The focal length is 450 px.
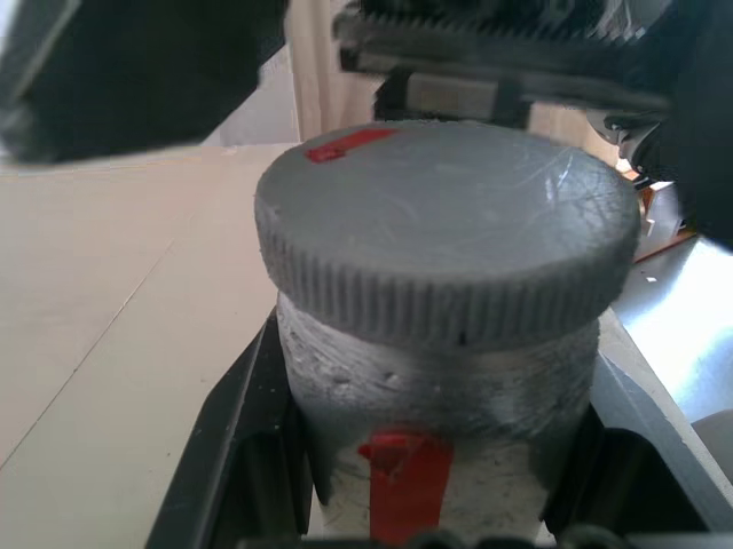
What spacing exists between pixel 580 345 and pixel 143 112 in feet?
0.241

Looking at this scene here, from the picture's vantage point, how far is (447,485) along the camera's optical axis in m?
0.061

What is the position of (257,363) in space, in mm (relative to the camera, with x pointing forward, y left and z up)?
(70, 17, -14)

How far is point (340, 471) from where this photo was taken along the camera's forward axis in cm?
6.4

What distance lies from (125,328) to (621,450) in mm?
349

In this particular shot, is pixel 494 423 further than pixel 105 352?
No

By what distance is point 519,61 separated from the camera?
7.8cm

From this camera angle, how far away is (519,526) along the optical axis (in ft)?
0.226

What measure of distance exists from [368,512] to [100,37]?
0.078 m

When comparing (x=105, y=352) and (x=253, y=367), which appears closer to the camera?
(x=253, y=367)

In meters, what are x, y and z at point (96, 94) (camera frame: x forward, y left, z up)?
(0.064, 0.039, 0.026)

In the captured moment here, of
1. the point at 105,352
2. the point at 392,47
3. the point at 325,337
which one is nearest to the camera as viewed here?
the point at 325,337

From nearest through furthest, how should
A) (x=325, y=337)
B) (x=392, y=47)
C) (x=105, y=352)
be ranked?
(x=325, y=337) → (x=392, y=47) → (x=105, y=352)

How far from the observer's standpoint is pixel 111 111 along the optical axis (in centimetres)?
6.7

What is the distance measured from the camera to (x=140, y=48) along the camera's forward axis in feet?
0.223

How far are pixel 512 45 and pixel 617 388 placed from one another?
60 mm

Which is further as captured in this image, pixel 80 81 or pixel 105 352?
pixel 105 352

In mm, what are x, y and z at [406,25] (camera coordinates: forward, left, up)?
(81, -7, 45)

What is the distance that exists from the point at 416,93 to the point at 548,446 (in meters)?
0.067

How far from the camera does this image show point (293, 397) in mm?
65

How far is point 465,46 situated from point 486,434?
0.065 meters

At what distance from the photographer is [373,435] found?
5.8 cm

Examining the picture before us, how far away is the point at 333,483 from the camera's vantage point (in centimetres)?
6.7
